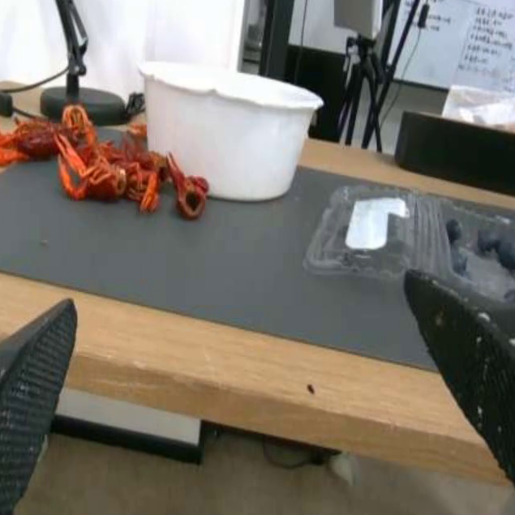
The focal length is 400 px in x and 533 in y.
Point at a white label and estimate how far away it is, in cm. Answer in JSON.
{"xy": [368, 225], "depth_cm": 36.9}
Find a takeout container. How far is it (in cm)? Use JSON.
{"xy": [233, 128], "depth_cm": 40.8}
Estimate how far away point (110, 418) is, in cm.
115.4
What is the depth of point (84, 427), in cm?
115.9
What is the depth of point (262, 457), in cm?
120.4
